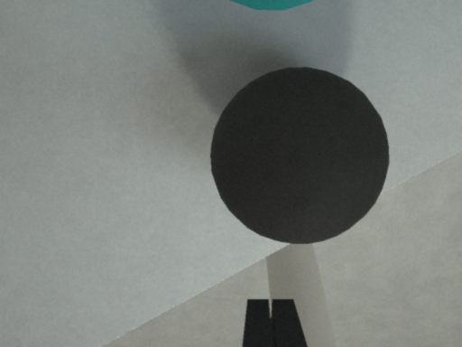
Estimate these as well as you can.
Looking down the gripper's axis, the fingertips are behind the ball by 2.5 centimetres.
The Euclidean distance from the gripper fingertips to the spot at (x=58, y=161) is 13.0 centimetres.
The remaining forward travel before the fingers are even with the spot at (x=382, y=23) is 8.6 centimetres.
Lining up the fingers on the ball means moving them 0.9 centimetres right and 4.2 centimetres up.
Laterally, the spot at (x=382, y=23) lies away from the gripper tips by 4.8 centimetres right.
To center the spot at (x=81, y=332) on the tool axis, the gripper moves 11.4 centimetres left and 13.2 centimetres down.
